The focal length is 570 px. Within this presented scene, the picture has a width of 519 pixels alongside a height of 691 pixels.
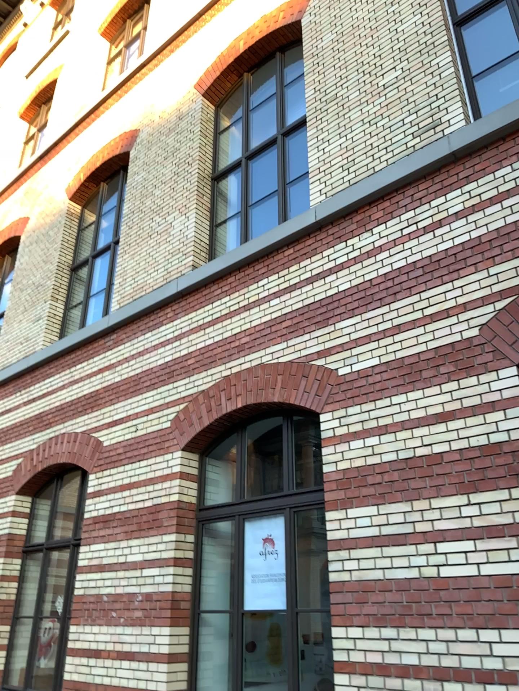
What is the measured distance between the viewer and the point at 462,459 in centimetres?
375

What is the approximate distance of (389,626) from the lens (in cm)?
372

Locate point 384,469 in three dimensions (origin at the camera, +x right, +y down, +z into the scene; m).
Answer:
(0.90, 0.94, 4.11)

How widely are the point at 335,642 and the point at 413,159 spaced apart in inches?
150

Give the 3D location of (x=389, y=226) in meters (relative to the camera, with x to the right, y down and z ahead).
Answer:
(1.10, -0.94, 4.81)

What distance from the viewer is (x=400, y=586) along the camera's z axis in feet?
12.3

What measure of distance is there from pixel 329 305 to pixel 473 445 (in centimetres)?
174

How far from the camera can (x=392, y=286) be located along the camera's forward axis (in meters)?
4.62

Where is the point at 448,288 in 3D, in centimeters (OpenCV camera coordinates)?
(141, -37, 425)

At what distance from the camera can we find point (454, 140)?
182 inches

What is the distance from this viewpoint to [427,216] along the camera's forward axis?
4.60 m

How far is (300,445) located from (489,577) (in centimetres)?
192

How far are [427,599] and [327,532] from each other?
0.88 m

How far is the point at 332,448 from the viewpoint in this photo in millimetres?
4492

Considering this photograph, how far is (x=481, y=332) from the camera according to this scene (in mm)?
3961

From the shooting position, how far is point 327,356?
4.79 m

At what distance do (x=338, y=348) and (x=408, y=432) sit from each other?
974 millimetres
